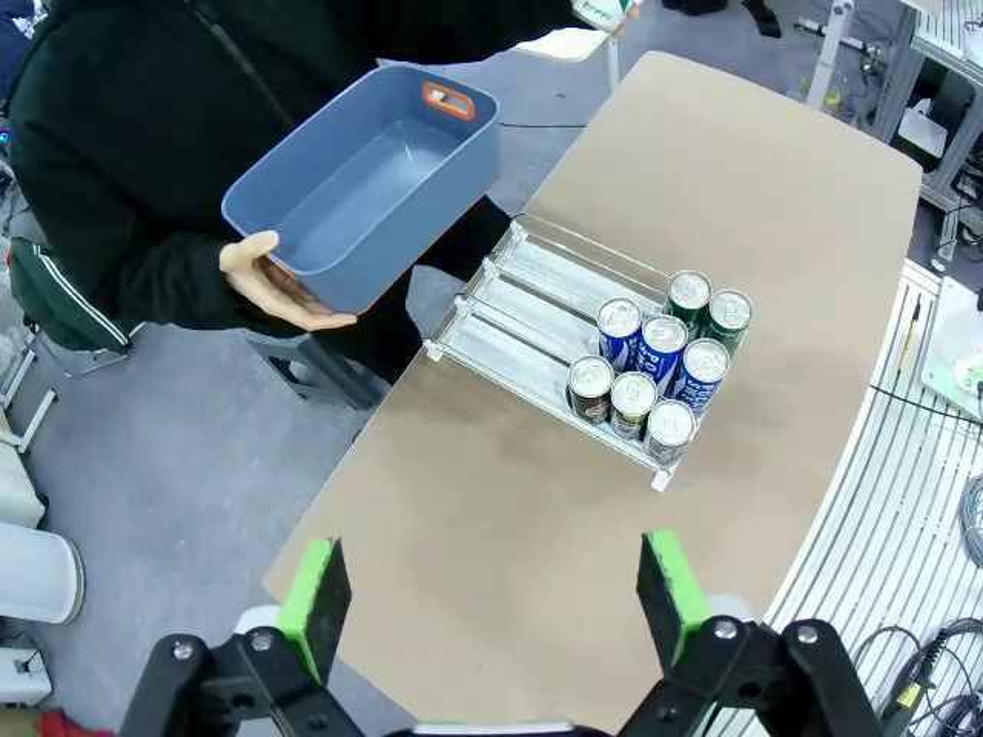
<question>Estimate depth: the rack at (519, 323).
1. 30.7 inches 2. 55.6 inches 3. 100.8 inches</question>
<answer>1.</answer>
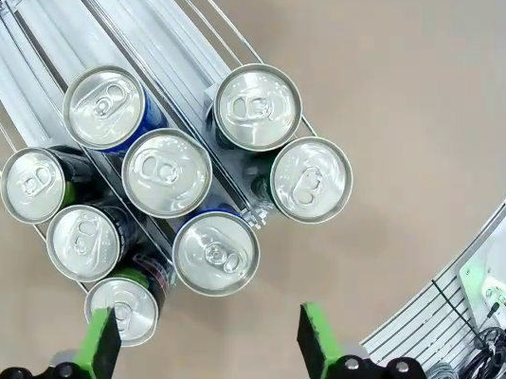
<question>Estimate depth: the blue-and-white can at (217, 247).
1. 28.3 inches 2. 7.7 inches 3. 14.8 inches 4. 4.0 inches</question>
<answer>2.</answer>
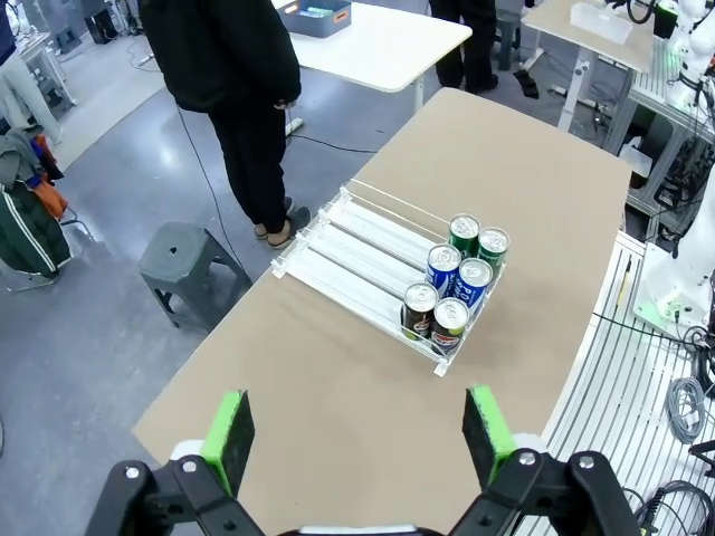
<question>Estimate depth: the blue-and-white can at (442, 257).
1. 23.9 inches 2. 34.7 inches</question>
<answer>1.</answer>
